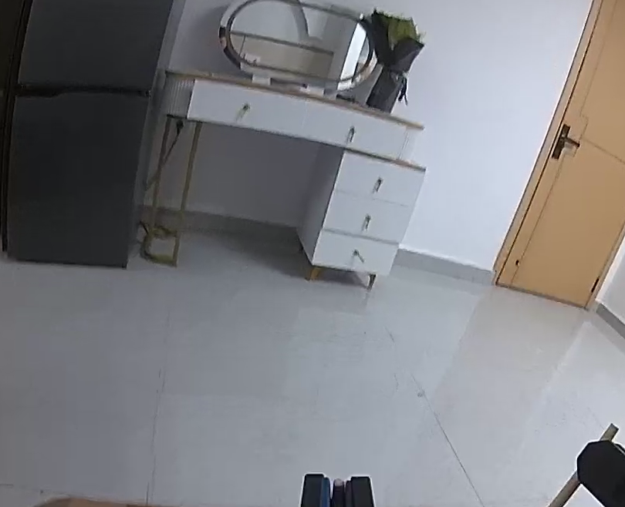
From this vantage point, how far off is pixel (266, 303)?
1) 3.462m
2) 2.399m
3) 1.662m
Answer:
3) 1.662m
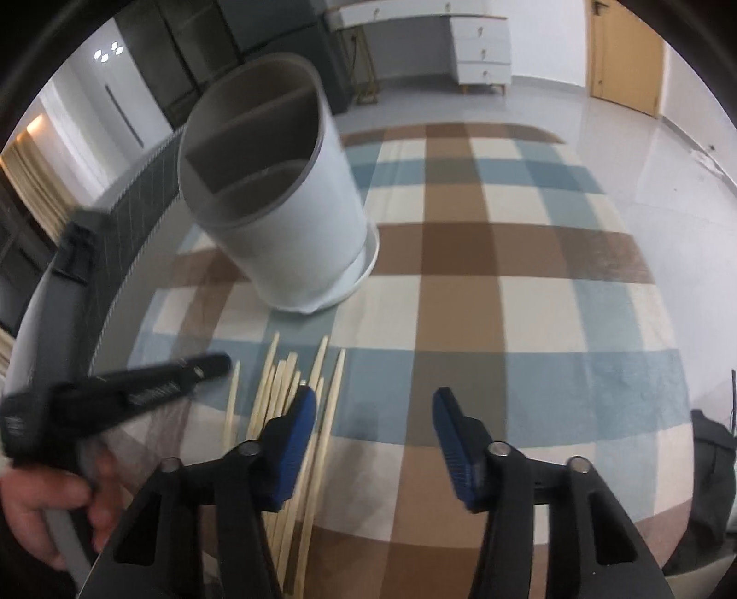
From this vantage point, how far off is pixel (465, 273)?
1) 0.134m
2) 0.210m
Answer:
2) 0.210m
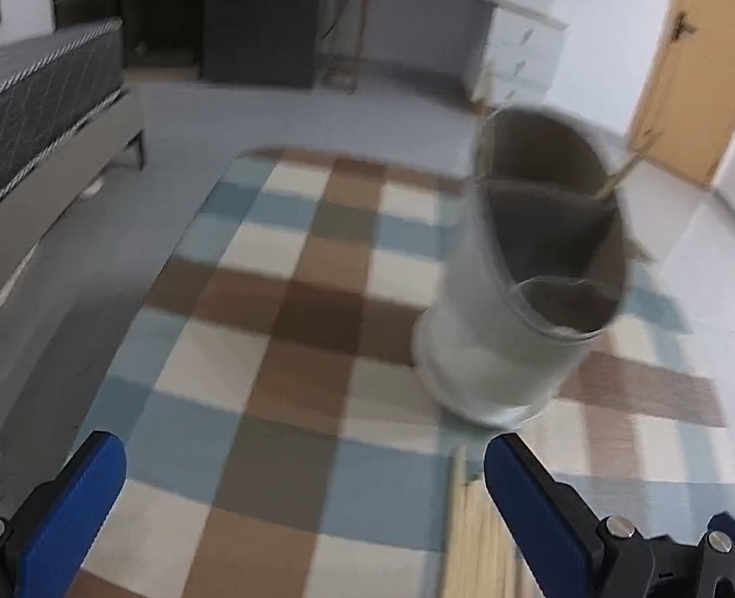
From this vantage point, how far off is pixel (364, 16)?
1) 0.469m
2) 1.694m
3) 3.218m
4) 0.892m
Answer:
2) 1.694m
